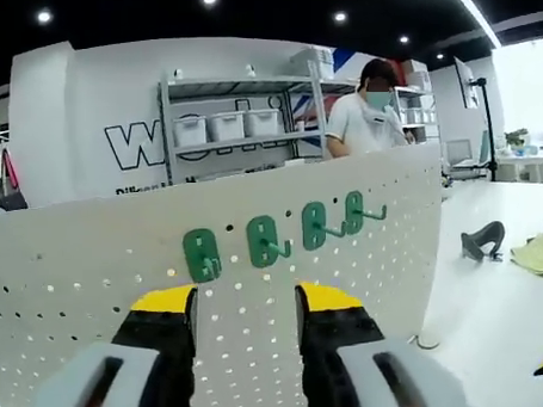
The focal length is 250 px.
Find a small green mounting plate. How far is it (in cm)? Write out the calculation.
Location: (199, 241)
Edge pixels: (186, 258), (218, 251)
Size in pixels = √((218 − 186)² + (258 − 251)²) = 33 px
Real size ≈ 2.5 cm
Depth = focal length × real size ÷ size in pixels = 250 × 2.5 ÷ 33 = 18.9 cm
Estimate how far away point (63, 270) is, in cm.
14.4
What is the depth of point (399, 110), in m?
2.972
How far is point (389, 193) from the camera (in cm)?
25.5
